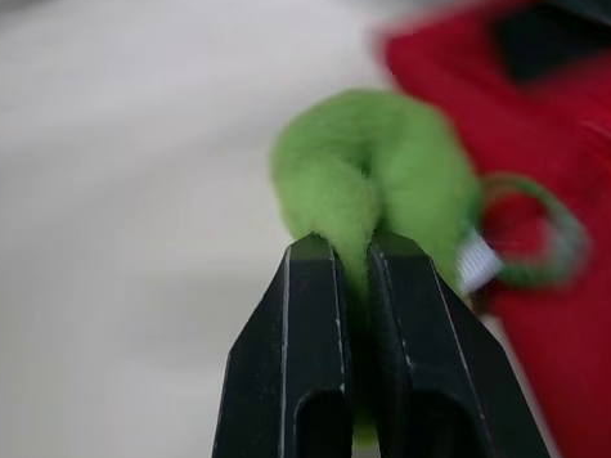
Which is farther from the spot the photo was taken from, point (401, 328) or point (540, 174)?
[A] point (401, 328)
[B] point (540, 174)
[B] point (540, 174)
Can you measure point (540, 174) to point (476, 106)?
[A] 25 mm
[B] 43 mm
[A] 25 mm
I want to know how far point (609, 255) is from point (401, 328).
[A] 89 mm
[B] 188 mm
[C] 62 mm
[D] 130 mm
[C] 62 mm
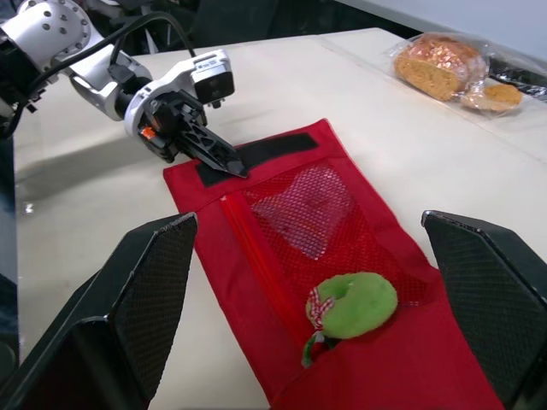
Which is farther from the spot the photo was taken from, point (516, 128) or point (209, 92)?
[A] point (209, 92)
[B] point (516, 128)
[B] point (516, 128)
Can you measure point (200, 160) to point (282, 325)?
[A] 101 mm
[B] 330 mm
[C] 598 mm
[D] 182 mm
[D] 182 mm
I want to know how far point (183, 260) is from point (410, 189).
[A] 602 mm
[B] 323 mm
[B] 323 mm
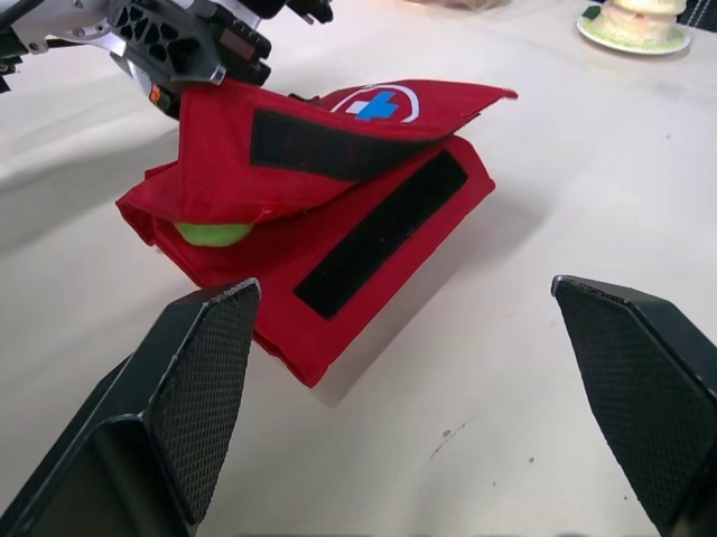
Which is farther from the spot the photo was taken from, point (313, 235) or point (219, 417)?
[A] point (219, 417)
[B] point (313, 235)
[B] point (313, 235)
Can you measure point (249, 185) to point (219, 417)?
[A] 138 mm
[B] 289 mm
[C] 607 mm
[D] 66 mm
[A] 138 mm
I want to know how far point (177, 450) is from point (391, 452).
[A] 147 mm
[B] 710 mm
[C] 323 mm
[A] 147 mm
